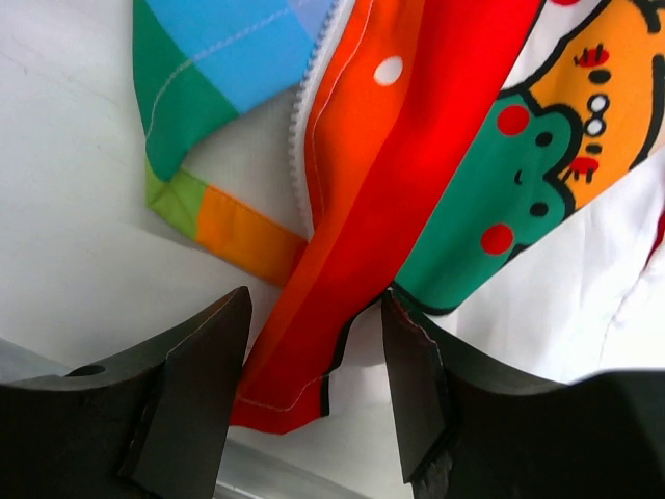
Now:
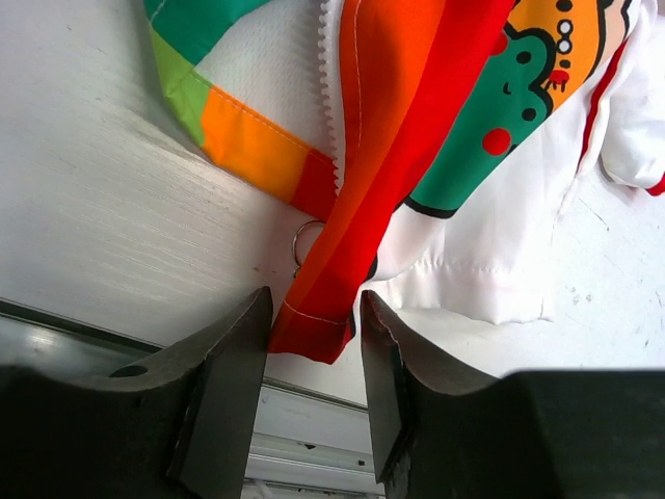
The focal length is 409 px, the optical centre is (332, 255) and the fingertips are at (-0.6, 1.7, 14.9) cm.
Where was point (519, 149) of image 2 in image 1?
[539, 245]
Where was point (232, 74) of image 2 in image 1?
[226, 173]
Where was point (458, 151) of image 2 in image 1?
[452, 248]
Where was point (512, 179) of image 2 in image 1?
[536, 277]
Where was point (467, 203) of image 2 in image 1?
[467, 304]
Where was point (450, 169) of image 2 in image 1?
[442, 268]
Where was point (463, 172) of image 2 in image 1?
[457, 271]
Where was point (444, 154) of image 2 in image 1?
[435, 250]
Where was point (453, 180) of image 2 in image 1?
[447, 278]
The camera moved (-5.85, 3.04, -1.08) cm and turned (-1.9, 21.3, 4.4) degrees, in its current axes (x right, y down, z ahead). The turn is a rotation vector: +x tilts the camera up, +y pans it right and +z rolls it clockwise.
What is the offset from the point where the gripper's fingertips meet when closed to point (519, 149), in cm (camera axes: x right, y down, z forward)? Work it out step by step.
In image 1: (539, 245)
Lens distortion: small
With the camera's turn undone = (539, 245) rotated by (1.9, -21.3, -4.4) degrees = (370, 224)
Parallax in x = 370 - 519 = -149 px
Pixels from centre = 370 - 332 = 38 px
Depth = (focal length * move right - pixels from centre * move ahead) / parallax = (409 * (-5.85) - 38 * (-1.08)) / (-149) = (-2392.65 - (-41.04)) / (-149) = -2351.61 / (-149) = 15.8 cm
Right of the camera = (x - centre x) * depth / focal length = (519 - 332) * 15.8 / 409 = 7.2 cm
Down from the camera = (y - centre y) * depth / focal length = (149 - 255) * 15.8 / 409 = -4.1 cm
Offset = (right, down, depth) - fingertips = (7.2, -4.1, 15.8) - (-0.6, 1.7, 14.9) = (7.8, -5.8, 0.9) cm
Between the fingers? no
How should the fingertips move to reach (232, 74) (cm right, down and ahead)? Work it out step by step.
In image 1: (226, 173)
Lens distortion: small
With the camera's turn undone = (226, 173) rotated by (1.9, -21.3, -4.4) degrees = (26, 158)
Parallax in x = 26 - 232 = -206 px
Pixels from centre = 26 - 332 = -306 px
Depth = (focal length * move right - pixels from centre * move ahead) / parallax = (409 * (-5.85) - (-306) * (-1.08)) / (-206) = (-2392.65 - 330.48) / (-206) = -2723.13 / (-206) = 13.2 cm
Right of the camera = (x - centre x) * depth / focal length = (232 - 332) * 13.2 / 409 = -3.2 cm
Down from the camera = (y - centre y) * depth / focal length = (74 - 255) * 13.2 / 409 = -5.8 cm
Offset = (right, down, depth) - fingertips = (-3.2, -5.8, 13.2) - (-0.6, 1.7, 14.9) = (-2.6, -7.5, -1.7) cm
Between the fingers? no
